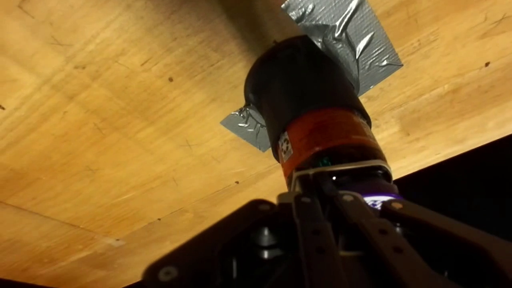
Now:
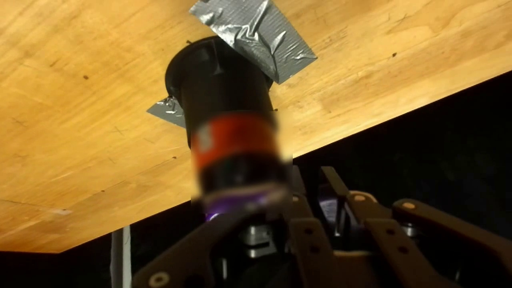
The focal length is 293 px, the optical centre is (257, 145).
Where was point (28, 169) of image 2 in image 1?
[95, 186]
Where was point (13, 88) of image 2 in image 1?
[103, 89]
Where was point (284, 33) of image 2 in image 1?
[371, 34]
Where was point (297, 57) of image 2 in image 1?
[381, 63]
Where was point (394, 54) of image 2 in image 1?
[487, 64]
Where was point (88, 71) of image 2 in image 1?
[174, 72]
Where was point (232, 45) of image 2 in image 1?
[319, 44]
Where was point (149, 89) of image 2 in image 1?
[227, 95]
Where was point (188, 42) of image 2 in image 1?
[274, 42]
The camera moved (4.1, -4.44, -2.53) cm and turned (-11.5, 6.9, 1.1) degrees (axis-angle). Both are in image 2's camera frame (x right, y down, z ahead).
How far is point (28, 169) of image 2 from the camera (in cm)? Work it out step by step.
Match in image 1: (95, 186)
Lens distortion: small
Without the rotation = (95, 186) rotated by (11.5, -6.9, -1.1) degrees = (48, 131)
Shift in y = 131 - 169 = -38 px
Pixels from centre = 131 - 145 = -14 px
Depth = (focal length · move down - pixels from centre · move ahead) / shift = (293 · (-4.44) - (-14) · (-2.53)) / (-38) = (-1300.92 - 35.42) / (-38) = -1336.34 / (-38) = 35.2 cm
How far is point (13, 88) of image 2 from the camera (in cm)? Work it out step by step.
Match in image 1: (103, 89)
Lens distortion: small
Without the rotation = (103, 89) rotated by (11.5, -6.9, -1.1) degrees = (41, 21)
Shift in y = 21 - 88 = -67 px
Pixels from centre = 21 - 145 = -124 px
Depth = (focal length · move down - pixels from centre · move ahead) / shift = (293 · (-4.44) - (-124) · (-2.53)) / (-67) = (-1300.92 - 313.72) / (-67) = -1614.64 / (-67) = 24.1 cm
